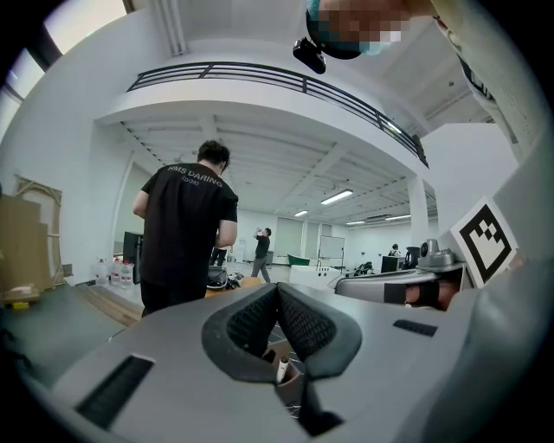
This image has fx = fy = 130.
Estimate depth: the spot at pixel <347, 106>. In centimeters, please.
The z-distance from the camera to the spot at pixel <347, 106> is 170.6cm.
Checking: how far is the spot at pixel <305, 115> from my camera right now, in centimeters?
From where the picture was taken, the spot at pixel <305, 115> is about 123.3cm away.
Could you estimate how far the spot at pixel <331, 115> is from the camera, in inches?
The camera is separated from the spot at pixel <331, 115> by 51.9in.
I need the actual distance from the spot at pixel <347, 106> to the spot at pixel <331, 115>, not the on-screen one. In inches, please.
The spot at pixel <347, 106> and the spot at pixel <331, 115> sit about 37.5in from each other.
